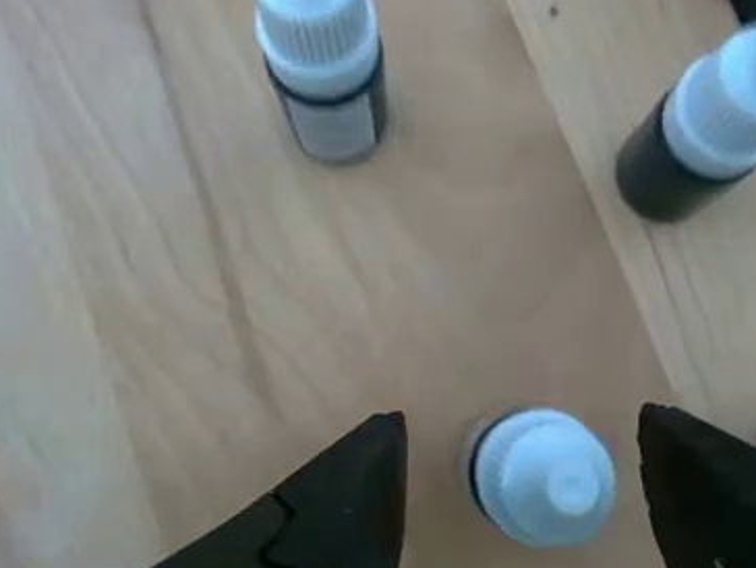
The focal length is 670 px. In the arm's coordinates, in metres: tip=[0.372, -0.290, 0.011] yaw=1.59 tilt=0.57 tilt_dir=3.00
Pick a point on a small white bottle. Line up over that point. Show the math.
Small white bottle: at (315, 21)
Spot straight below the gripper: (518, 424)
Gap right in the picture ≈ -0.031 m
Gap up in the picture ≈ 0.051 m
Picture right, in the arm's axes = (cos(yaw), sin(yaw)) = (cos(1.59), sin(1.59)) = (-0.019, 1.000)
Picture up, in the arm's axes = (-sin(yaw), cos(yaw)) = (-1.000, -0.019)
Move = gap right · picture right + gap up · picture up = -0.031 · (-0.019, 1.000) + 0.051 · (-1.000, -0.019) = (-0.050, -0.032) m
New position = tip + move = (0.372, -0.290) + (-0.050, -0.032) = (0.322, -0.322) m
Length of the move = √((-0.050)² + (-0.032)²) = 0.059 m
Lined up already (within 0.02 m)? 0.059 ≥ 0.02, so no
